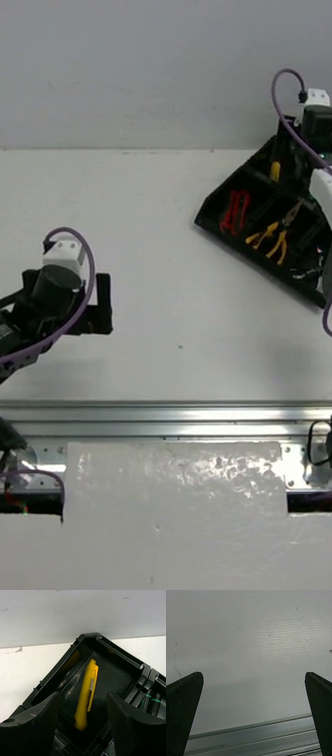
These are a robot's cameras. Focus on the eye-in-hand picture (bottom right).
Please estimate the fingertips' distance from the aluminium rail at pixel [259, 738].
~22.7 centimeters.

